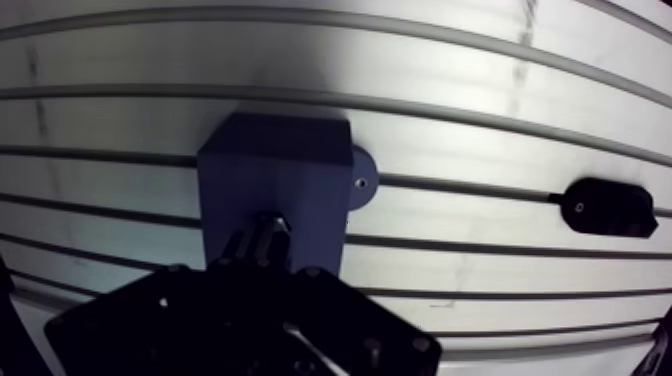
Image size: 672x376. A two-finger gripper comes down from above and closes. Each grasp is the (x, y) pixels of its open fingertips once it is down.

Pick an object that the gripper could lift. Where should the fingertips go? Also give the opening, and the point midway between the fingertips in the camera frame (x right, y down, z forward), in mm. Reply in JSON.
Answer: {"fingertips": [[599, 244], [627, 164]], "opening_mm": 76, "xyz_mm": [229, 7, 250]}

